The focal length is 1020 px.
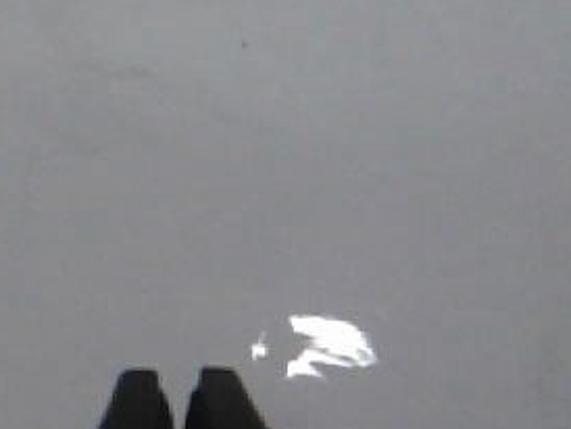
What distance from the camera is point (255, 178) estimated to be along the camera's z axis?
0.15 metres

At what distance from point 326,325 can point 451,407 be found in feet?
0.07

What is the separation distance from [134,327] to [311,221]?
2.9cm

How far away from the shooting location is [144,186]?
146 millimetres

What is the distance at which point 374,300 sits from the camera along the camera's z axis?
0.15m

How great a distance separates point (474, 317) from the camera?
149 millimetres

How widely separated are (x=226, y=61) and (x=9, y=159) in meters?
0.03

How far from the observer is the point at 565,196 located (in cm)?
15.0

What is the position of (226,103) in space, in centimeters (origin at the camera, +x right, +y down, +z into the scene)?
(-0.8, -1.6, 14.7)

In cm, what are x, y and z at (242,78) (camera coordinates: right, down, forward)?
(-0.6, -2.0, 14.7)

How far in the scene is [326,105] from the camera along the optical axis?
14.8 centimetres

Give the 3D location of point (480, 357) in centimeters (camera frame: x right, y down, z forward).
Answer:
(2.7, 2.0, 14.9)

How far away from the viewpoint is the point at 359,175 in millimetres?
148

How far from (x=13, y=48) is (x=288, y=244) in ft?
0.16

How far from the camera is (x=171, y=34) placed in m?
0.15

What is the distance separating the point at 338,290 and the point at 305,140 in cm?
2.2

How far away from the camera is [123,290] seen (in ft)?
0.48
